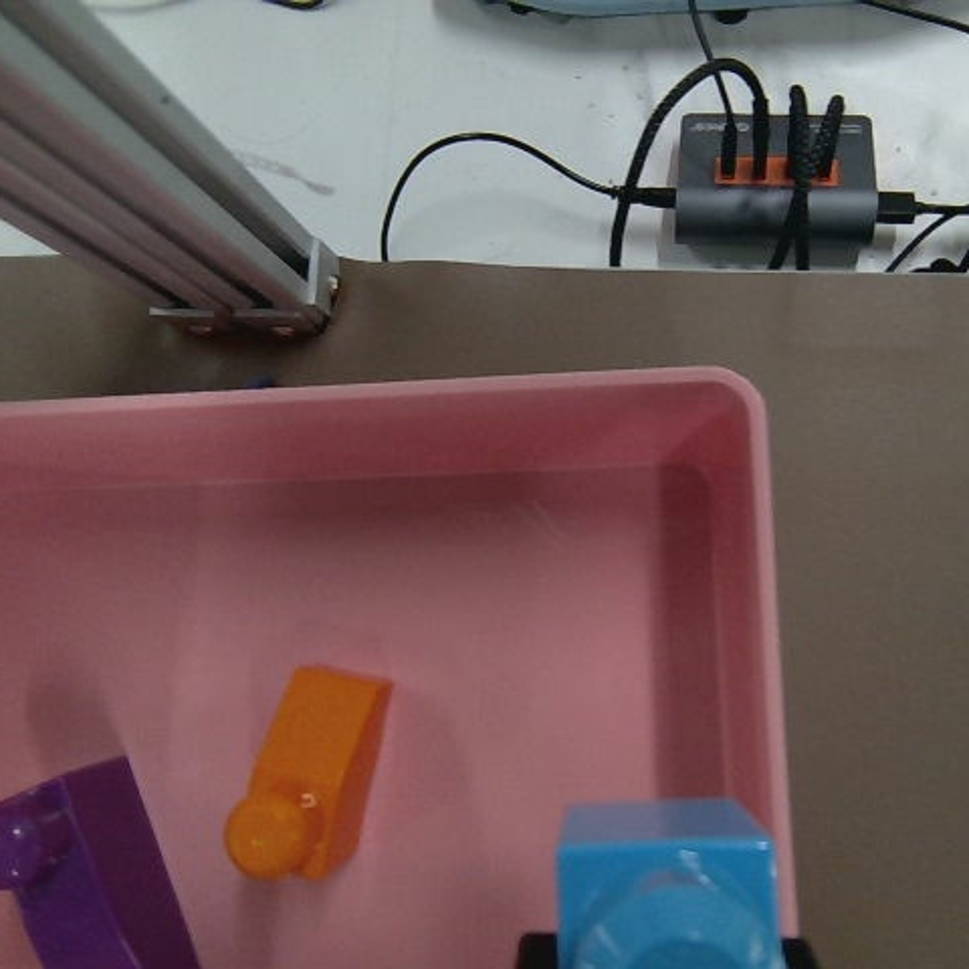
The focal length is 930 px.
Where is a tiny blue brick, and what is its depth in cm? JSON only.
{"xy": [667, 879], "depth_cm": 13.8}
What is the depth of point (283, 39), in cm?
51.6
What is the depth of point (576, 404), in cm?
27.1
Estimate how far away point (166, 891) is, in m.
0.34
